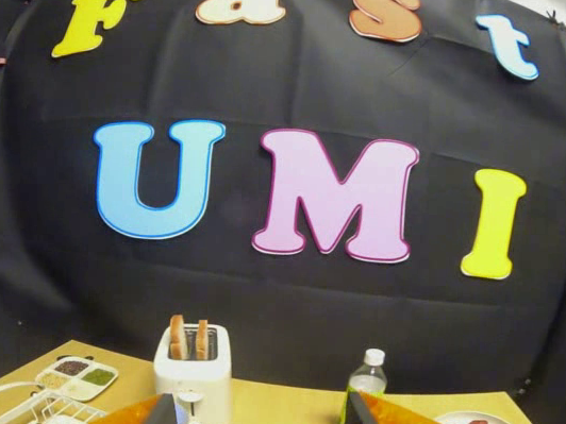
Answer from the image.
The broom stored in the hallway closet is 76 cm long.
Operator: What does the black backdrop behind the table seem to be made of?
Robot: Fabric or plastic sheeting
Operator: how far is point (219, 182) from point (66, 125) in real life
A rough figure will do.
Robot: 47 cm.
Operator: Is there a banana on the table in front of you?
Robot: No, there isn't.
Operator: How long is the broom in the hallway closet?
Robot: The broom is 76 cm long.
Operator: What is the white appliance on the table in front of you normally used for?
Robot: Toasting bread
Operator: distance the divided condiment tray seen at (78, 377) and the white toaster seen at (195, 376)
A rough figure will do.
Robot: 33 cm.
